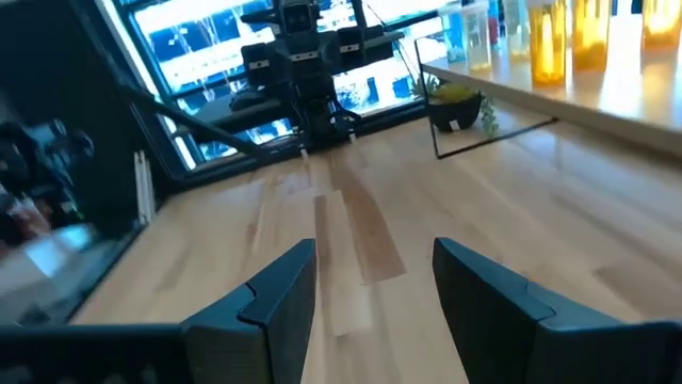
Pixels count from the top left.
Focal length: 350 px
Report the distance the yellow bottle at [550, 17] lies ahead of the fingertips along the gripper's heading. approx. 167 mm
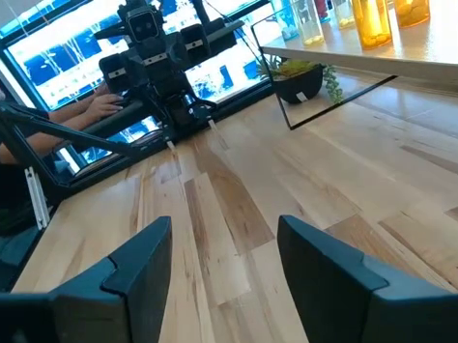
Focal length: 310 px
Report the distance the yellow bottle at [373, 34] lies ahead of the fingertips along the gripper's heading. approx. 168 mm
